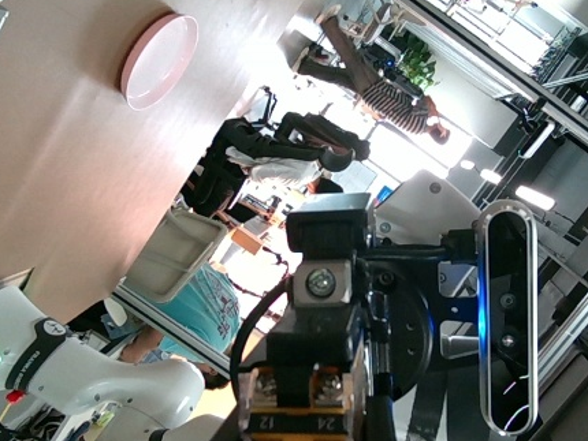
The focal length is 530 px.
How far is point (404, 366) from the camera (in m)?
0.266
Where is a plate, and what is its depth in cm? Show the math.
Position in the image: (163, 52)
Edge pixels: (131, 105), (185, 15)
Span in pixels = √((185 − 131)² + (105 − 15)²) = 105 px
Real span ≈ 17.1 cm
Depth = focal length × real span / span in pixels = 530 × 17.1 / 105 = 86.3 cm
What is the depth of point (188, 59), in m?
0.955
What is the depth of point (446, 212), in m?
0.303
